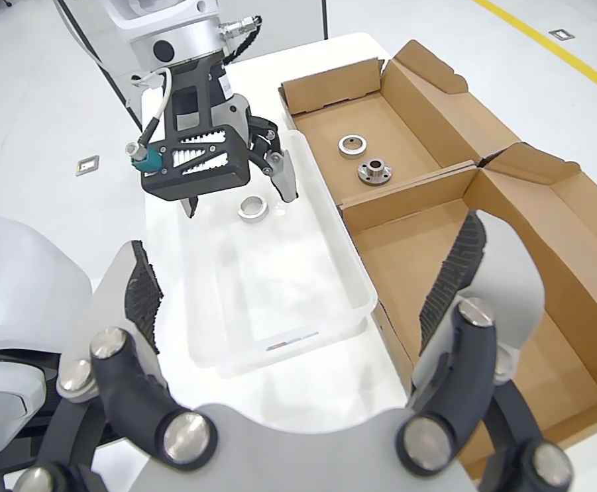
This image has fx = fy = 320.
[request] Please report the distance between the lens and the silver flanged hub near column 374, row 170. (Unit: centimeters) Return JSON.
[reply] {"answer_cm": 51.2}
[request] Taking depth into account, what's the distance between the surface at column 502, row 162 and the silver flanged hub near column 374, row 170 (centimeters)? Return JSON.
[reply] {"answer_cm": 19.1}
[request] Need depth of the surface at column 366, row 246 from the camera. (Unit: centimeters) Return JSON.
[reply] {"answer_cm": 46.6}
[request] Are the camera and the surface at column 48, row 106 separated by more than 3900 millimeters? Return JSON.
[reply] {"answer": false}
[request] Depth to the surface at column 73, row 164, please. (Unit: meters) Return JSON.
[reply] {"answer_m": 1.612}
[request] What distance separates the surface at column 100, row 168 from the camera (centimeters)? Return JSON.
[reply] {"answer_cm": 156.3}
